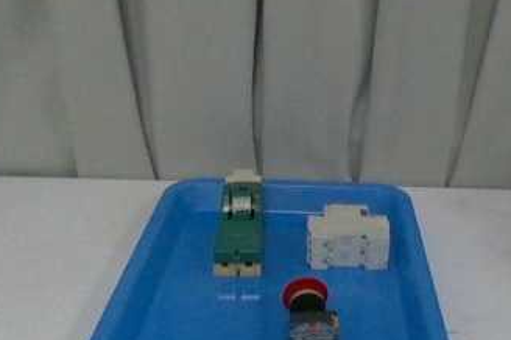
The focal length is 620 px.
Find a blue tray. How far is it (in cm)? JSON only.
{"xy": [189, 334], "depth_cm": 50.8}
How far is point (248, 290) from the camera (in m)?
0.561
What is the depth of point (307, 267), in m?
0.594
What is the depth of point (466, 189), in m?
0.742
